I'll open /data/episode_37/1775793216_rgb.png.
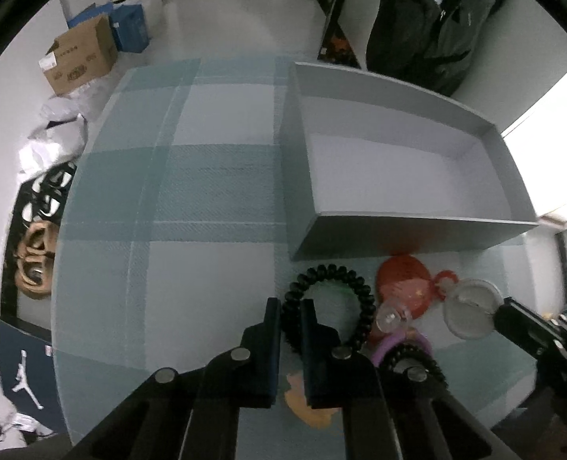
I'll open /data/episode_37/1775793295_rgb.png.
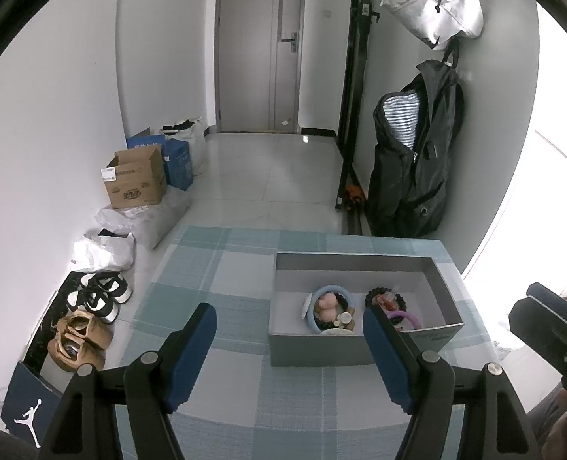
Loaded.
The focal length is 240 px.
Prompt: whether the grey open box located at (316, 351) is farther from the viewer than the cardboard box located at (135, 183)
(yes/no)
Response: No

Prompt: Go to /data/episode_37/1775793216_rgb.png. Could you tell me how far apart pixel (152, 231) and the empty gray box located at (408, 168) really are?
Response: Best guess: 189 mm.

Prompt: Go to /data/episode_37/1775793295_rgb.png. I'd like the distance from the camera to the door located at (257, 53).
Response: About 1899 mm from the camera.

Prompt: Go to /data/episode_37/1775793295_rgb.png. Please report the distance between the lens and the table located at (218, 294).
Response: The table located at (218, 294) sits about 272 mm away.

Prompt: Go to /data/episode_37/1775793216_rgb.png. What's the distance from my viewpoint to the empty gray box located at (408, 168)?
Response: About 173 mm.

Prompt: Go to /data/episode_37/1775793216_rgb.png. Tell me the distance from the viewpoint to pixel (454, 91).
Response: Roughly 370 mm from the viewpoint.

